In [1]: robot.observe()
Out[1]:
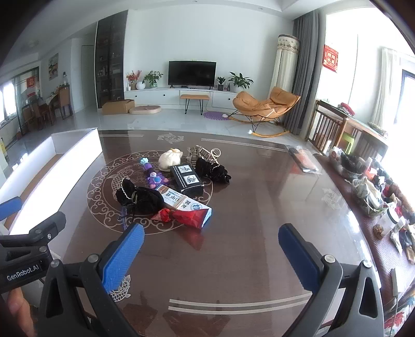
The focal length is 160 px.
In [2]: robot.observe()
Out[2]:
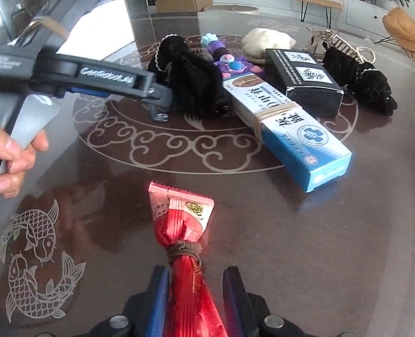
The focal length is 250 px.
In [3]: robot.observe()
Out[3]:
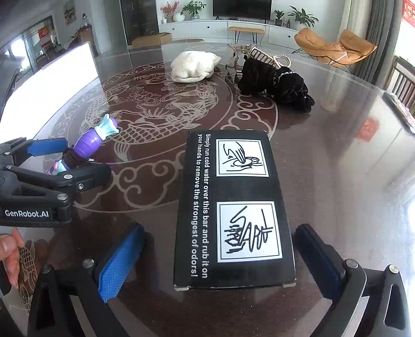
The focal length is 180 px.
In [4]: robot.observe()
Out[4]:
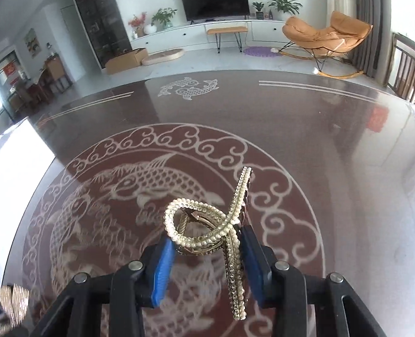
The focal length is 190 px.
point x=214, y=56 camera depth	1.95 m
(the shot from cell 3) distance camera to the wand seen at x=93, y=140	0.14 m
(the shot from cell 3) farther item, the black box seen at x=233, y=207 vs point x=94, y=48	Point x=94, y=48
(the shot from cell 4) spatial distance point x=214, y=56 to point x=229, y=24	0.56 m
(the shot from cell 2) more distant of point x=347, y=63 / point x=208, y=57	Point x=208, y=57
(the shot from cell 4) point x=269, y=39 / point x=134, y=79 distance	1.77 m
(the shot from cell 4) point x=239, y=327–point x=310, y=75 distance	0.41 m
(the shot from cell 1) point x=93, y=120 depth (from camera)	2.36 m
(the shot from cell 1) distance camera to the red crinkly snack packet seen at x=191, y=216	0.28 m
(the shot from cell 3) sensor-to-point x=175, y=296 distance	0.09 m
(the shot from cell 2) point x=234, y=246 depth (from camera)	0.15 m
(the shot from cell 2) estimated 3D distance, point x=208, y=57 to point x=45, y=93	0.25 m
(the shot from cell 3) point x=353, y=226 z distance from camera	0.10 m
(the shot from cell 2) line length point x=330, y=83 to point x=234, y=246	0.18 m
